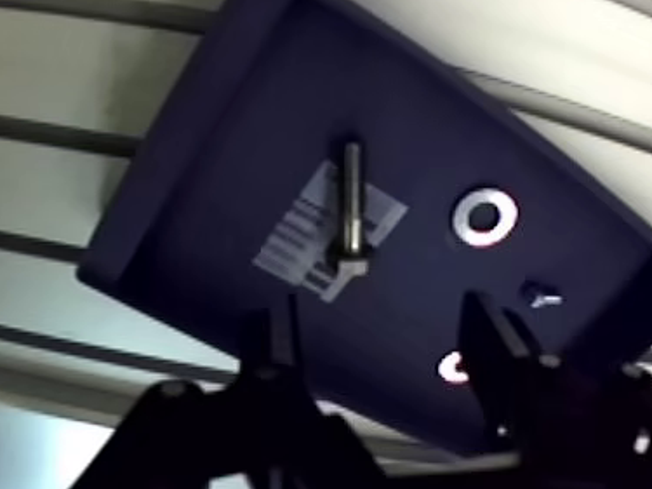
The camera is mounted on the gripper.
How far is the point at (23, 124) from the dark tray at (225, 145)?
=> 79 mm
What's the distance to the large washer at (482, 214) from the camera position?
=> 243 mm
What's the camera depth reading for the small screw at (545, 293)?
=> 259 mm
How far is the point at (411, 195) from where the picture was taken?
=> 238 mm
